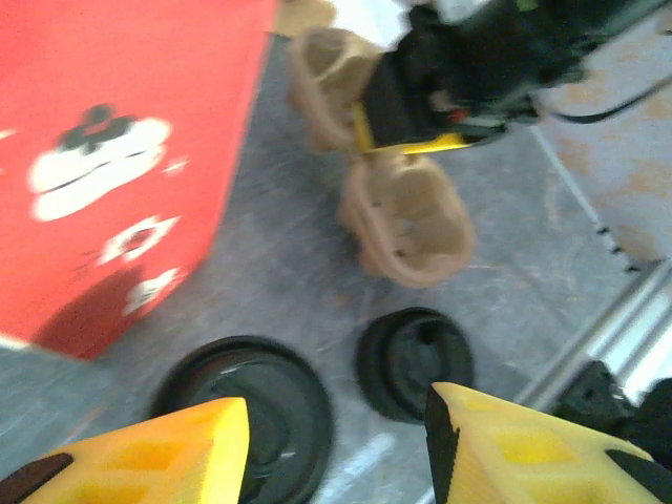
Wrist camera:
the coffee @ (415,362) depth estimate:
304 millimetres.
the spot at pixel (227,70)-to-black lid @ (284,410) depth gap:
66 millimetres.
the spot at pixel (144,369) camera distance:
281 millimetres.
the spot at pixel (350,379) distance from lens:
332 millimetres.
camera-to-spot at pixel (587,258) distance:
480 millimetres.
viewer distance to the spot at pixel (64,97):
87 millimetres.
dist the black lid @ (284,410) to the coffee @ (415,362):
144 millimetres.
